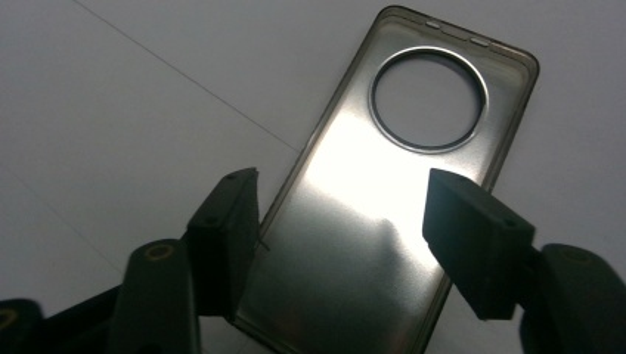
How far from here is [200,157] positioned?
0.156 metres

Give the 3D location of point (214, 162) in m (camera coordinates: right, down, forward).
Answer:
(-0.047, -0.007, 0.155)

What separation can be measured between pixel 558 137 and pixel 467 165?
45mm

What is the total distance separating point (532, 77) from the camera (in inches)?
6.12

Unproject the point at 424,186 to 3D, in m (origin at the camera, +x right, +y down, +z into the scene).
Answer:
(0.051, 0.004, 0.145)

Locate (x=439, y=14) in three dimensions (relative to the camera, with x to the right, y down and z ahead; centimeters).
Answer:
(6.8, -8.7, 16.9)

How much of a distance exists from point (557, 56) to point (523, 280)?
0.145 meters

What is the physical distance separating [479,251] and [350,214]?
7.4cm

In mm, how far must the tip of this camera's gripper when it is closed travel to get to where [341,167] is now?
40

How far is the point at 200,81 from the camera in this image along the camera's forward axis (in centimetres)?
16.8

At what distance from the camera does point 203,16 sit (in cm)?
17.9

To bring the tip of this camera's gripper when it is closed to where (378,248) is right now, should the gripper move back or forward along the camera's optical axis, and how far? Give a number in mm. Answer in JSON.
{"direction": "forward", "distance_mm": 27}

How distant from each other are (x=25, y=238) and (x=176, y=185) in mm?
76

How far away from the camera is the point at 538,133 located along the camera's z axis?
0.485 feet

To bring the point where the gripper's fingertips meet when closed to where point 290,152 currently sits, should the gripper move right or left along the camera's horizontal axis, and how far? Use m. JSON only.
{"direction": "left", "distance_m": 0.019}

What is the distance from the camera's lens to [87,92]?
171 millimetres

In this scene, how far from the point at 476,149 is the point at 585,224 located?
54 mm

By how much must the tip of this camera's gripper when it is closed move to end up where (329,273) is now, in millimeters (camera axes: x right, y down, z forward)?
(-1, 33, 25)

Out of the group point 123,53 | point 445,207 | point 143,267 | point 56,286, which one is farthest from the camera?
point 123,53

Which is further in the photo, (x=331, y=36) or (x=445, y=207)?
(x=331, y=36)

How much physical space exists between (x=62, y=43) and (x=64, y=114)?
4.6 cm

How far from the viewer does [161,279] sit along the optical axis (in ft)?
0.195

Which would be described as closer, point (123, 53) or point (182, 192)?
point (182, 192)

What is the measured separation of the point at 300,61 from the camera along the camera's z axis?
0.547 feet

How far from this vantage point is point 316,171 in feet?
0.492

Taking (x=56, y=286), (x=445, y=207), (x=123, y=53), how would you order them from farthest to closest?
(x=123, y=53) → (x=56, y=286) → (x=445, y=207)
